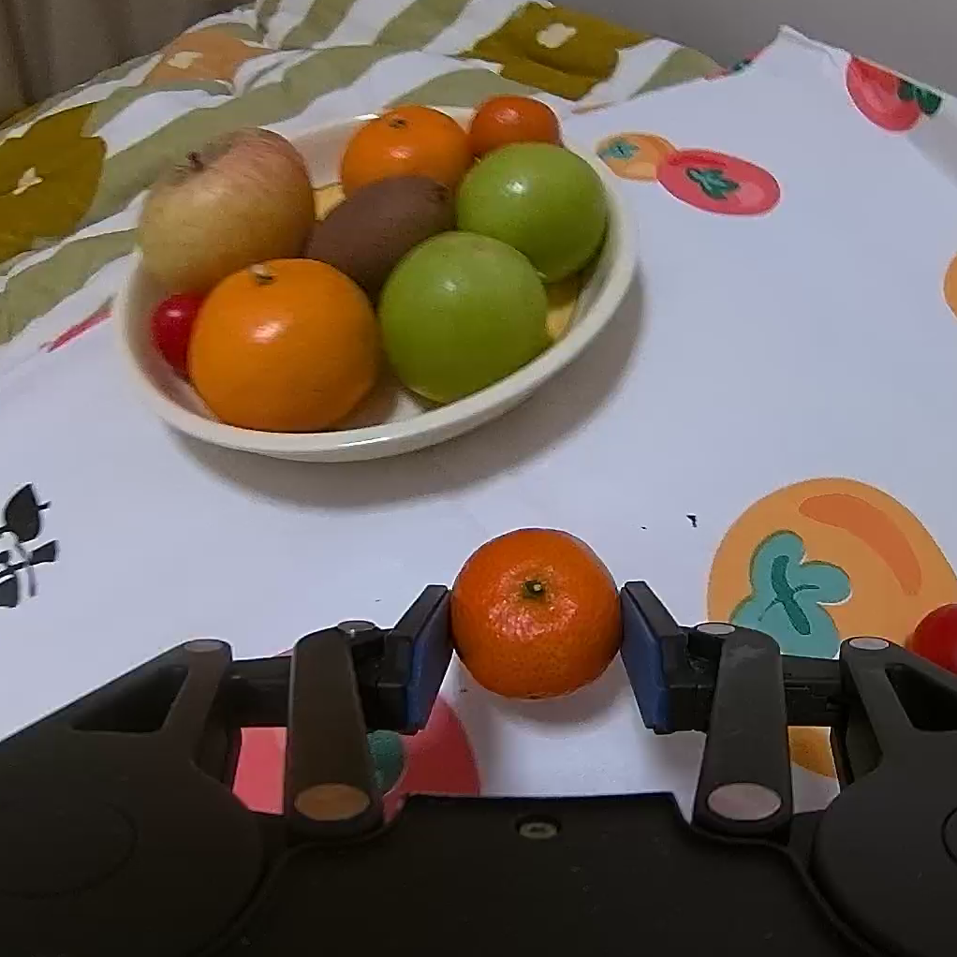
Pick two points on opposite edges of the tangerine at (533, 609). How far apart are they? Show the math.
True span ≈ 3.6 cm
Edge pixels: (522, 529), (546, 697)
Span in pixels = √((546 - 522)² + (697 - 529)²) = 170 px
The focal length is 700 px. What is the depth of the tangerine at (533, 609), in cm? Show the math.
Depth = focal length × true span / span in pixels = 700 × 3.6 / 170 = 14.8 cm
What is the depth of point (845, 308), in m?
0.267
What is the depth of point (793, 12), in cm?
79.9
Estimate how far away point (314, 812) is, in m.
0.060
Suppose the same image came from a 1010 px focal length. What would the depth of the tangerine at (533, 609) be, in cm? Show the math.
Depth = focal length × true span / span in pixels = 1010 × 3.6 / 170 = 21.4 cm
